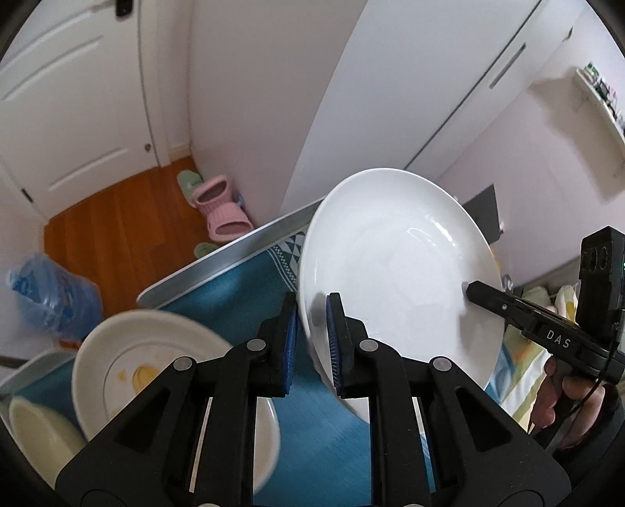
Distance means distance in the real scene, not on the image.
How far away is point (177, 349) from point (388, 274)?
18.5cm

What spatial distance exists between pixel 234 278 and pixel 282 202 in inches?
9.98

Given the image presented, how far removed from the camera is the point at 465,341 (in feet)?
0.549

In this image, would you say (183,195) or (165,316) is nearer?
(165,316)

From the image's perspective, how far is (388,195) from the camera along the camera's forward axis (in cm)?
16.8

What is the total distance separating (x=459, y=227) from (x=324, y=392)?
202mm

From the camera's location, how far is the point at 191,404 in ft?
0.174

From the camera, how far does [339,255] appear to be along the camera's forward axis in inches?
5.95

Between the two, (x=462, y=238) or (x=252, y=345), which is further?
(x=462, y=238)

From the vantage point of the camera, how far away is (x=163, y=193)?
1028mm

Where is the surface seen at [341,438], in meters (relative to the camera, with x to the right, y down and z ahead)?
(0.030, 0.197, 0.184)

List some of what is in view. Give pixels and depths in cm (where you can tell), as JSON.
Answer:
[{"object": "blue plastic bag", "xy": [46, 296]}, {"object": "cream bowl", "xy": [35, 432]}, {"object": "large white plate", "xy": [394, 273], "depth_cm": 16.5}, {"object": "table", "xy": [219, 257], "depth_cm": 20.7}]

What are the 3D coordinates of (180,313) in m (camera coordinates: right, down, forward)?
(-0.124, 0.063, 0.193)

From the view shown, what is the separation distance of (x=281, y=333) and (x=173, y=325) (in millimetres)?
124

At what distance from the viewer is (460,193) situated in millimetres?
1178

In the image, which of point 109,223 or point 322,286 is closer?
point 322,286

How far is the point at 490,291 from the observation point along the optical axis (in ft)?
0.558

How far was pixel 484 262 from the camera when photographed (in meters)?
0.182
